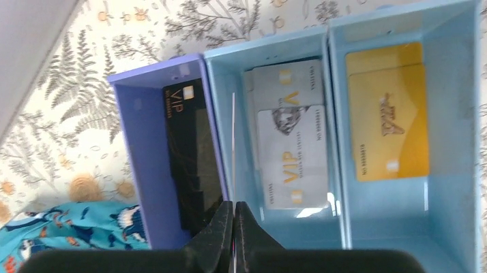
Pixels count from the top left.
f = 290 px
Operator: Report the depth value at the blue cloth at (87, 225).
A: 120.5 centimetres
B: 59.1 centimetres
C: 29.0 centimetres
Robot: C
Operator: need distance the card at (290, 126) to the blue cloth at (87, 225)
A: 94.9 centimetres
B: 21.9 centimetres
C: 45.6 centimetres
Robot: B
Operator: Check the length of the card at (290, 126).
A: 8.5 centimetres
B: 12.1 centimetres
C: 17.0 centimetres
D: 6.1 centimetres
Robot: A
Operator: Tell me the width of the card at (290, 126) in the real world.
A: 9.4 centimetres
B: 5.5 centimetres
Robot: B
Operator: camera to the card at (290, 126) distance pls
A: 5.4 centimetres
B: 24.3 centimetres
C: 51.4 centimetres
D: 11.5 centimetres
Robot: B
